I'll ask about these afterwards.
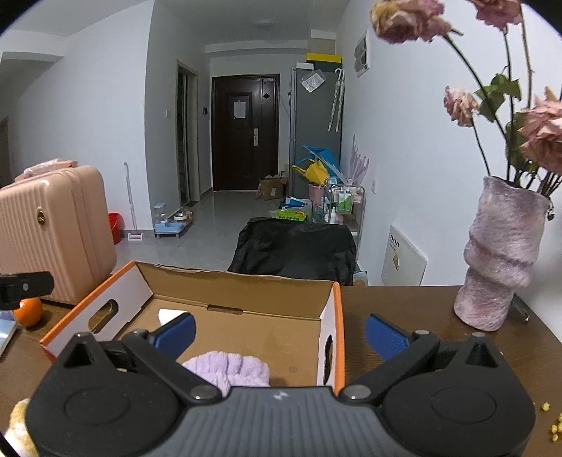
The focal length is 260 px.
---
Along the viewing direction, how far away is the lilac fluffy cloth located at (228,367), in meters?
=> approx. 0.23 m
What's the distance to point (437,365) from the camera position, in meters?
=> approx. 0.08 m
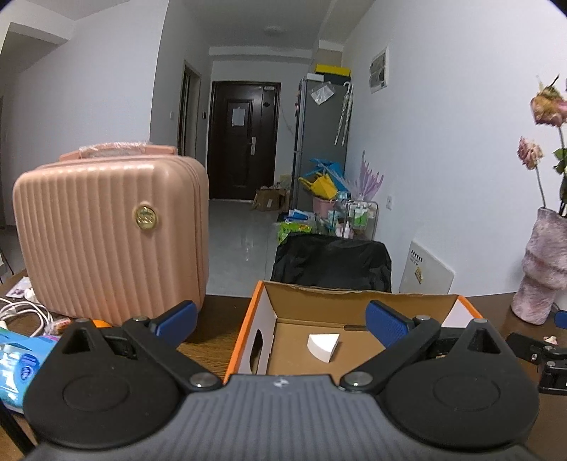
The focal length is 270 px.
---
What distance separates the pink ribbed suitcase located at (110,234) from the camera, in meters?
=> approx. 0.26 m
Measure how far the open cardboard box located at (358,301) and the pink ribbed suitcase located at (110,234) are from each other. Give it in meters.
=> approx. 0.35 m
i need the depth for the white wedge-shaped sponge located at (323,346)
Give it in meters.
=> approx. 0.32 m
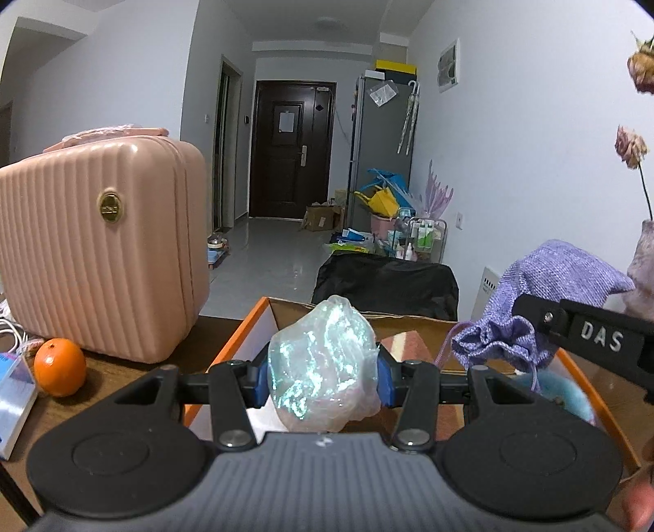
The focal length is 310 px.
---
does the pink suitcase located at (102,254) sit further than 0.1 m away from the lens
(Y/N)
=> Y
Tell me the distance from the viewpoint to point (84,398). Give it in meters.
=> approx. 0.22 m
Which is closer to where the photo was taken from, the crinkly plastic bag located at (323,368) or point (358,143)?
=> the crinkly plastic bag located at (323,368)
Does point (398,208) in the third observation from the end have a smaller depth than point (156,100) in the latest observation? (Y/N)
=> Y
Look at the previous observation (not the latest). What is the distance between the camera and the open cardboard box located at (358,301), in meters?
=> approx. 0.37 m
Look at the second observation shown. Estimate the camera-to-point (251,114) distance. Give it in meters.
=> approx. 4.17 m
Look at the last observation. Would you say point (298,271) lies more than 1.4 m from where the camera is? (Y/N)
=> Y
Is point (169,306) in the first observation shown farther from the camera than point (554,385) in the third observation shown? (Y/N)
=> Y
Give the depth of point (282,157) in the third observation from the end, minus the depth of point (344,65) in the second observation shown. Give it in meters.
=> 1.64 m
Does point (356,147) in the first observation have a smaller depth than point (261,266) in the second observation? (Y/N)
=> Y
